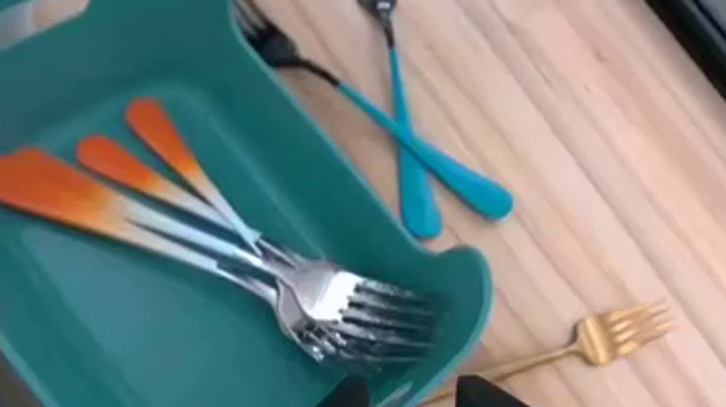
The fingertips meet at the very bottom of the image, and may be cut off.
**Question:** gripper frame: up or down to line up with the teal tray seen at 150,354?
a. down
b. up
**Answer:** a

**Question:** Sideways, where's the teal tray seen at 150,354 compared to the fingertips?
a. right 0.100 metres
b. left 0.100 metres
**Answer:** b

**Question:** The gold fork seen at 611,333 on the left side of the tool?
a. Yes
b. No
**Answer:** b

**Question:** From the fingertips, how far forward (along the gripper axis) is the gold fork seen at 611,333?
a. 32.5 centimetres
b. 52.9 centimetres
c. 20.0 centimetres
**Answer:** c

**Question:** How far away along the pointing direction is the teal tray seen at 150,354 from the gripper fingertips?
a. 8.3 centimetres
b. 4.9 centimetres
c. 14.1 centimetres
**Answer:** c

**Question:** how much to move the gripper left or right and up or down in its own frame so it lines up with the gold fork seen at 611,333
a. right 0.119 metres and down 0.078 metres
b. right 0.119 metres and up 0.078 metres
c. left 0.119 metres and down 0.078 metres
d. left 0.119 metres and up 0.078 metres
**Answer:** a

